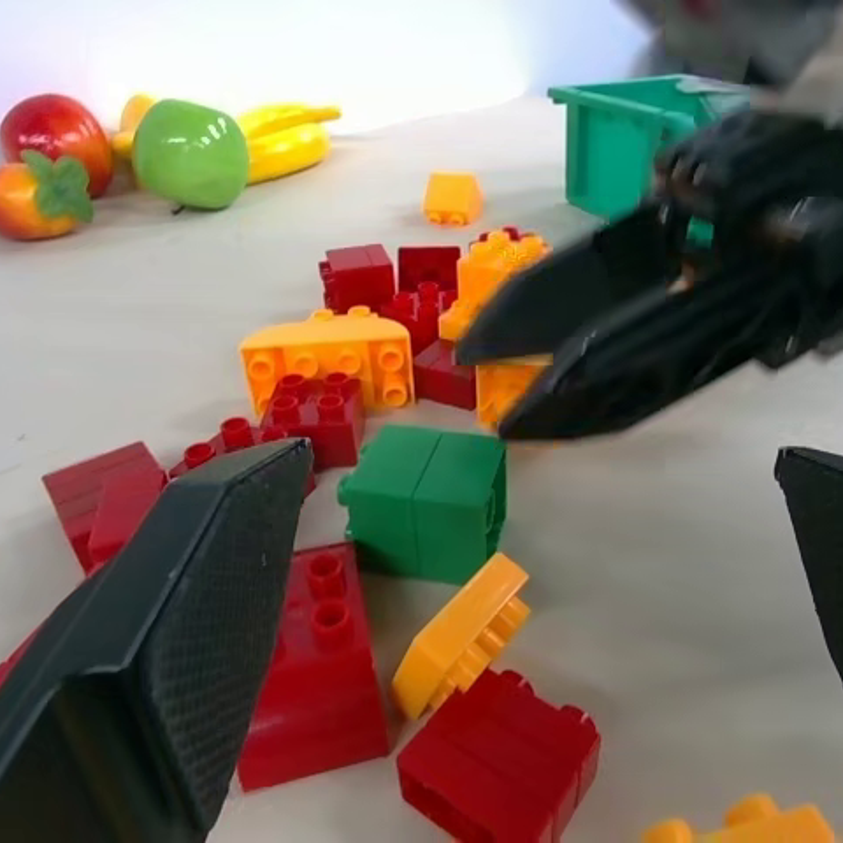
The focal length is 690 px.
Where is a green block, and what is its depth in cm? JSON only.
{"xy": [424, 496], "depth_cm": 16.6}
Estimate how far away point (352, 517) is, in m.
0.175
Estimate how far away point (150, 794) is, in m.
0.060
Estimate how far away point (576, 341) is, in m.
0.155
